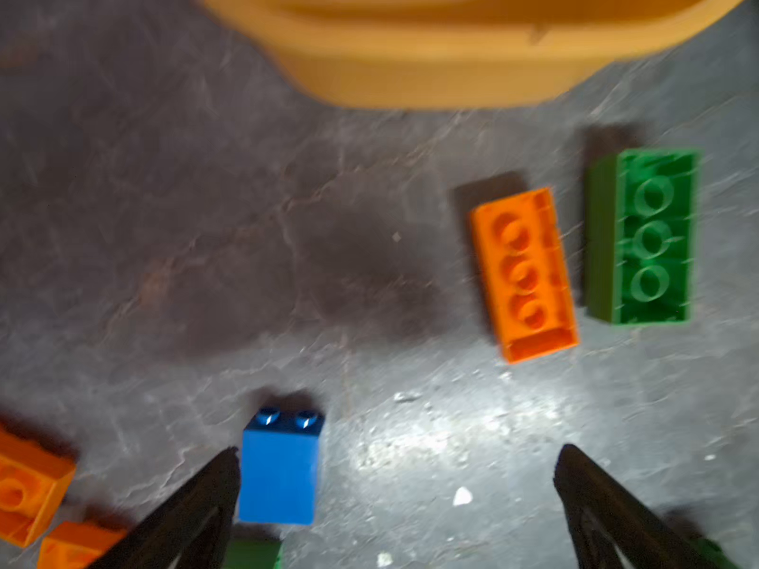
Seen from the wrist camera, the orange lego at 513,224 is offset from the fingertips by 5.0 centimeters to the right.
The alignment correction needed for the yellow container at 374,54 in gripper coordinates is 0.4 centimeters to the left and 9.8 centimeters up.
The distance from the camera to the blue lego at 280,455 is 13.4 centimeters.
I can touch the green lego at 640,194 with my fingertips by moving 9.7 centimeters to the right, 6.0 centimeters up and 6.5 centimeters forward.
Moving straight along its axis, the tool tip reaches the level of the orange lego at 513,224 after 6.8 centimeters.
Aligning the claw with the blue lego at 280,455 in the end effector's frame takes 4.8 centimeters to the left and 3.3 centimeters down.
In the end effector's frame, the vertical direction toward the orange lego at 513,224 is up.
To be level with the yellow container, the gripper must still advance 2.6 centimeters.
